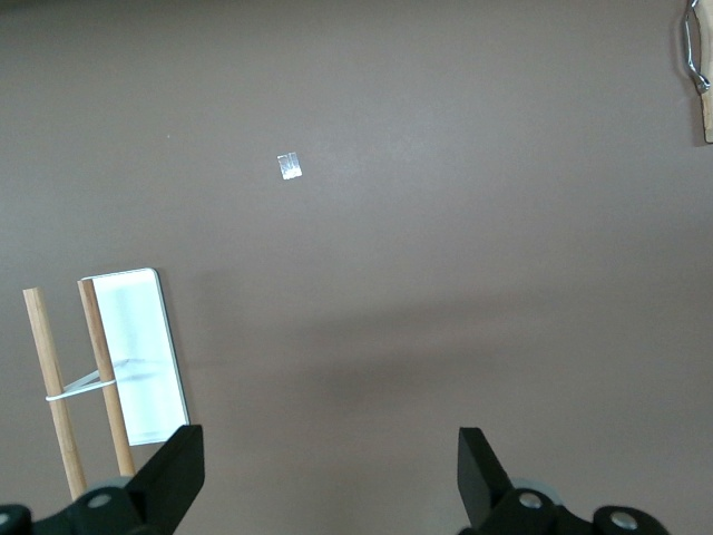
If I drew a straight line from point (303, 301) to the tiny white scrap at pixel (290, 166), how long would it be? (in cm) Roughly is fine. Return JSON.
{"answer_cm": 18}
How much distance separates the camera from the tiny white scrap at pixel (290, 166)? (in cm) Roughly is fine. Return JSON.
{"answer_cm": 55}
Let me know the depth of point (623, 41). (in cm) Roughly is fine. Return JSON.
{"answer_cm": 52}
Give me the range from the camera to point (303, 301). (in cm) Roughly is fine. Return JSON.
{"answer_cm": 58}
how far away is point (67, 83) from point (260, 472)
(in cm) Roughly is fine. Return JSON.
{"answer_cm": 58}
